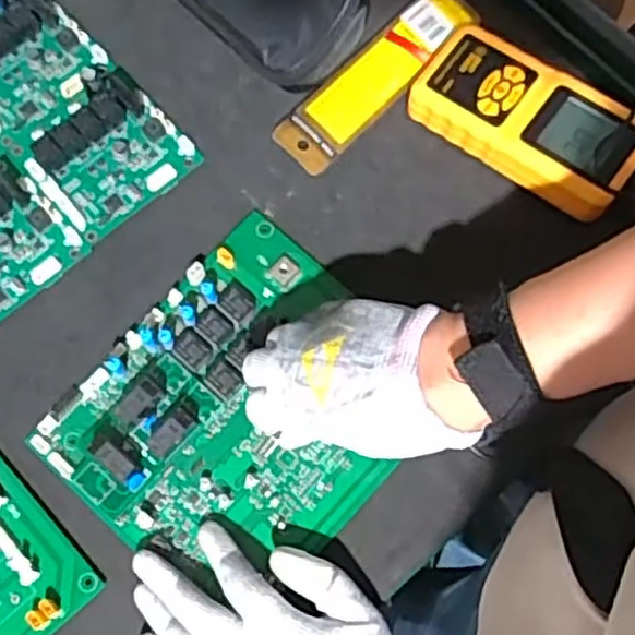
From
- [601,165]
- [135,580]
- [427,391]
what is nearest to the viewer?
[427,391]

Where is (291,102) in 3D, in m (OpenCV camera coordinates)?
(-0.018, -0.140, 0.527)

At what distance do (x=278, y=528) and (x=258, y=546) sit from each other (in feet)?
0.05

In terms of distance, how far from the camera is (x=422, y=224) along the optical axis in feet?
1.67

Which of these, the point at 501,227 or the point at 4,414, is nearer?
the point at 4,414

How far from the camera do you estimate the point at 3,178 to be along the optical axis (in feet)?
1.61

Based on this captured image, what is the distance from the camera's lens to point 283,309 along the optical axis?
0.49 m

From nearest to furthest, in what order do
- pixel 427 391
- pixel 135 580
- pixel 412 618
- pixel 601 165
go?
pixel 427 391 < pixel 135 580 < pixel 601 165 < pixel 412 618

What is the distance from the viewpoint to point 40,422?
1.489 ft

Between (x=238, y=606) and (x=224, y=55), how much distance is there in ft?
1.15

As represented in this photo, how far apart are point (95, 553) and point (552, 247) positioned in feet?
1.10

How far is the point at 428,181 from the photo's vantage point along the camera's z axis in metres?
0.51

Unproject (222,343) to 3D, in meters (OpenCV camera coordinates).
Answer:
(-0.058, 0.016, 0.472)

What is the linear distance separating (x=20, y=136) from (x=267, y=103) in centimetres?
16.4

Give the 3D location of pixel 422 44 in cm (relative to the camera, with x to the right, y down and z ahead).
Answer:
(6.9, -18.1, 54.4)

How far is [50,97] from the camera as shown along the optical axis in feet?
1.71

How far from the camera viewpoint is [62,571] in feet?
1.41

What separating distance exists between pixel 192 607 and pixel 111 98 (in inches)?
12.78

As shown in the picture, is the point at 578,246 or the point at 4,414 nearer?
the point at 4,414

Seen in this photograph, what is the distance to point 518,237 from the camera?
1.668 feet

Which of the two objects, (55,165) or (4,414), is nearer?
(4,414)

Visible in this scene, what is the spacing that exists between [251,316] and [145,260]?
7.8 centimetres

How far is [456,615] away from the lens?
0.47 metres
